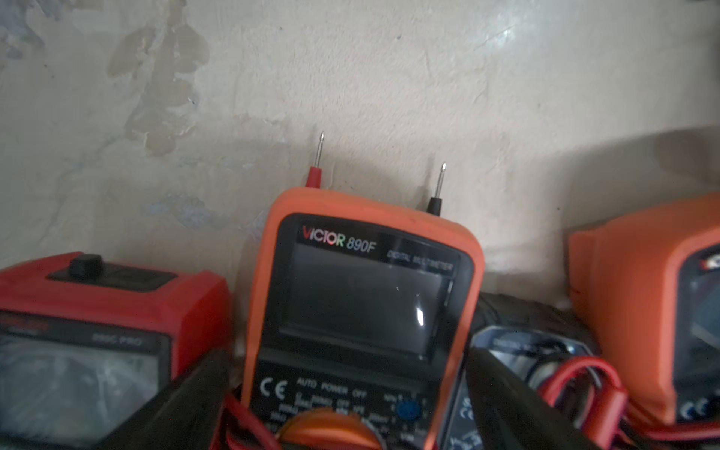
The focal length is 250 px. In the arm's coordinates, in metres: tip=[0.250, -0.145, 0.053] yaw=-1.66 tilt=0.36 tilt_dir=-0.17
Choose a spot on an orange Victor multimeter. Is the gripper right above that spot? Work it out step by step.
Orange Victor multimeter: pixel (362, 296)
Where the gripper would land: (351, 361)
Gap right in the image ≈ 0.005 m
Gap up in the image ≈ 0.028 m
Image right, in the arm's axes = (cos(yaw), sin(yaw)) = (cos(-1.66), sin(-1.66)) = (-0.089, -0.996)
Image up, in the arm's axes = (-sin(yaw), cos(yaw)) = (0.996, -0.089)
Move = gap right * image right + gap up * image up = 0.005 * (-0.089, -0.996) + 0.028 * (0.996, -0.089) = (0.027, -0.007) m
New position = tip + move = (0.250, -0.145) + (0.027, -0.007) = (0.277, -0.152) m
Length of the move = sqrt(0.027^2 + (-0.007)^2) = 0.028 m
Lined up (within 0.02 m)? 0.028 >= 0.02, so no
